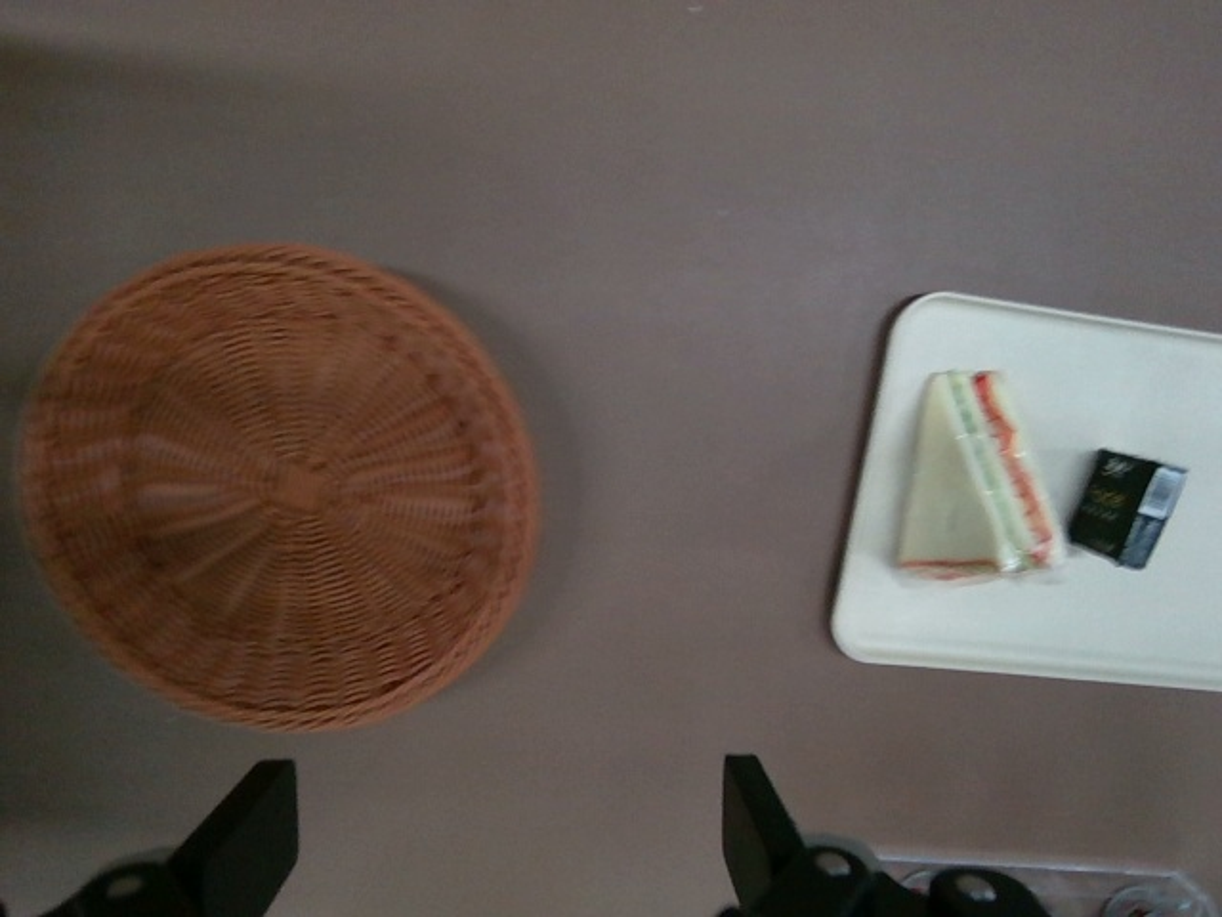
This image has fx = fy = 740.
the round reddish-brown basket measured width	11.3 inches
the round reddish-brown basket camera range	18.2 inches
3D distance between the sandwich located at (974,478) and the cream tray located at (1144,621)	9.1 inches
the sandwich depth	18.3 inches
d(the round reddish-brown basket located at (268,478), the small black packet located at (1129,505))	22.3 inches
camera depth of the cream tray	22.1 inches
